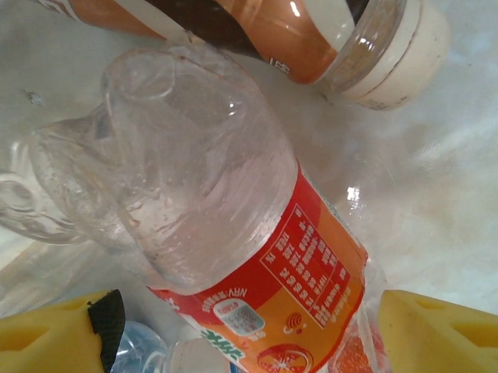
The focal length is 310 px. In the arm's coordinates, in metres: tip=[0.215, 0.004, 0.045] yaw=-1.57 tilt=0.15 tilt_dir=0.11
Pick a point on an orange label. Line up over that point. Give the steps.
Orange label: pixel (299, 291)
Where the gripper would land: (251, 305)
Offset right in the image ≈ 0.012 m
Offset up in the image ≈ 0.017 m
Image right, in the arm's axes = (cos(yaw), sin(yaw)) = (cos(-1.57), sin(-1.57)) = (0.001, -1.000)
Image up, in the arm's axes = (-sin(yaw), cos(yaw)) = (1.000, 0.001)
Move = offset right × image right + offset up × image up = 0.012 × (0.001, -1.000) + 0.017 × (1.000, 0.001) = (0.017, -0.012) m
Target = tip + move = (0.215, 0.004) + (0.017, -0.012) = (0.232, -0.008) m
Length of the move = √(0.017² + (-0.012)²) = 0.021 m
Already lined up (within 0.02 m)? 0.021 ≥ 0.02, so no
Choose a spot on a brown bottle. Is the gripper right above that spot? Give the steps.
Brown bottle: pixel (296, 32)
Where the gripper would land: (251, 305)
Offset right in the image ≈ 0.011 m
Offset up in the image ≈ 0.076 m
Image right, in the arm's axes = (cos(yaw), sin(yaw)) = (cos(-1.57), sin(-1.57)) = (0.001, -1.000)
Image up, in the arm's axes = (-sin(yaw), cos(yaw)) = (1.000, 0.001)
Move = offset right × image right + offset up × image up = 0.011 × (0.001, -1.000) + 0.076 × (1.000, 0.001) = (0.076, -0.011) m
Target = tip + move = (0.215, 0.004) + (0.076, -0.011) = (0.291, -0.007) m
Length of the move = √(0.076² + (-0.011)²) = 0.077 m
Lined up (within 0.02 m)? 0.077 ≥ 0.02, so no
